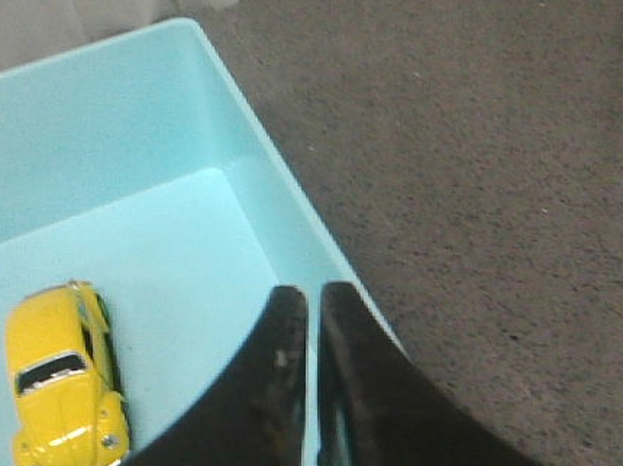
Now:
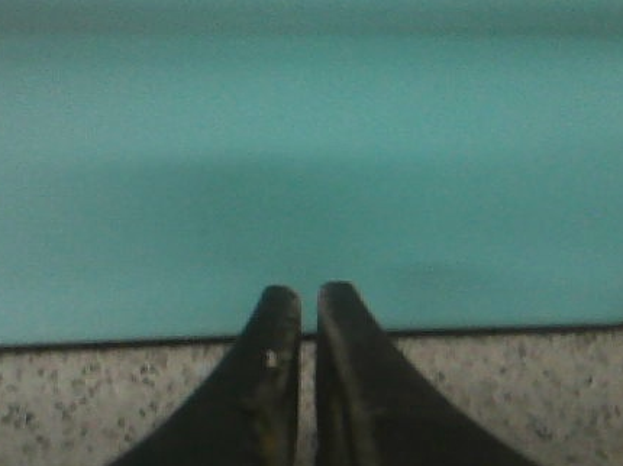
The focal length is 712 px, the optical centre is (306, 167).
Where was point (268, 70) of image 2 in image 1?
out of view
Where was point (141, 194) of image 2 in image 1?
out of view
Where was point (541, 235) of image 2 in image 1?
out of view
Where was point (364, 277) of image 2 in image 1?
out of view
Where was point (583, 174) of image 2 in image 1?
out of view
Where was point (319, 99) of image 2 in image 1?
out of view
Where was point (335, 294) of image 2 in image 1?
on the gripper
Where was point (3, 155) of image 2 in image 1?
out of view
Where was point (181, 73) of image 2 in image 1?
out of view
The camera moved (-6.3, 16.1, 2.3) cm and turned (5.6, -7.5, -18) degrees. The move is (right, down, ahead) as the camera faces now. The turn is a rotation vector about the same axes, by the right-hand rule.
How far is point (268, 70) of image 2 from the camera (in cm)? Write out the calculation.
Match in image 1: out of view, so can't triangulate
Depth ≈ 12.8 cm
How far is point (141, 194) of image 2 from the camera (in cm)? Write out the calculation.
Match in image 1: out of view, so can't triangulate
Depth ≈ 14.3 cm
